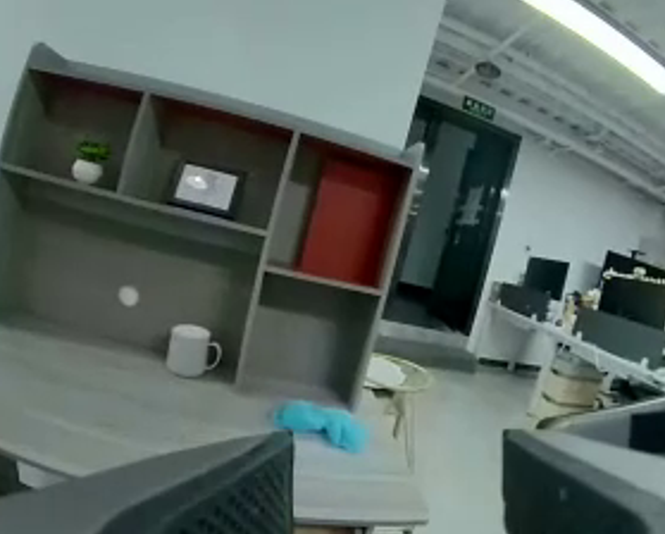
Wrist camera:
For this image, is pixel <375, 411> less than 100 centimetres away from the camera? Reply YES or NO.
YES

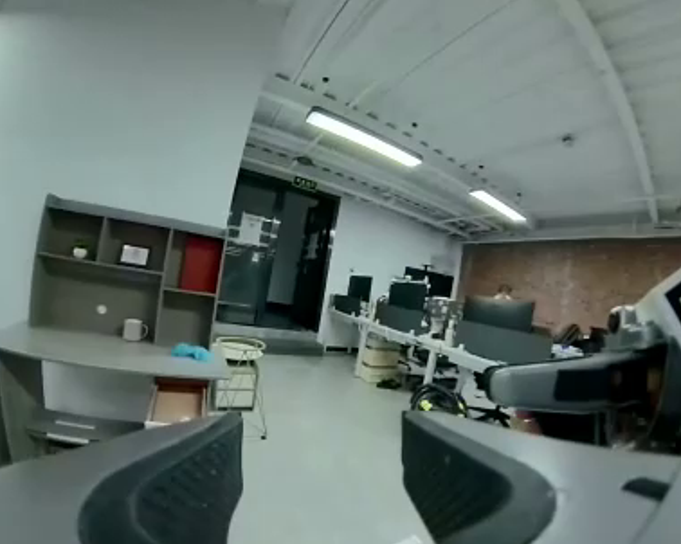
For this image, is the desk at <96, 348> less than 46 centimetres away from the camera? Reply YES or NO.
NO

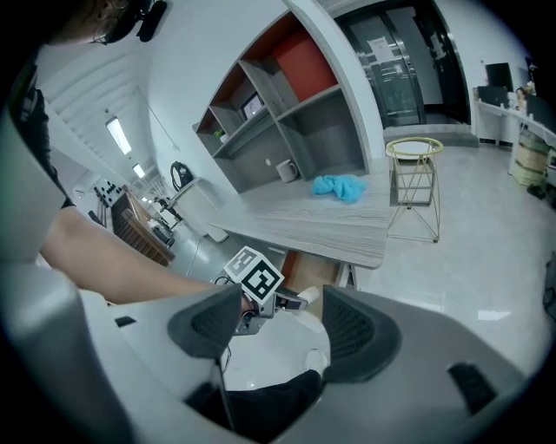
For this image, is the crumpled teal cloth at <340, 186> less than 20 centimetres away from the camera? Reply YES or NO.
NO

